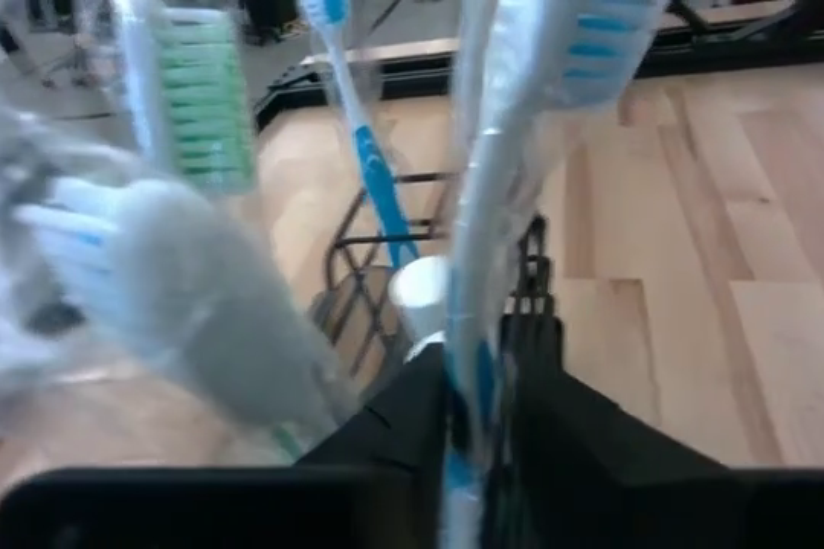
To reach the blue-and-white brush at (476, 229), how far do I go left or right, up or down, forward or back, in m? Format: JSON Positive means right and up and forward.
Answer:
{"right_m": -0.003, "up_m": 0.035, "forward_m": -0.016}
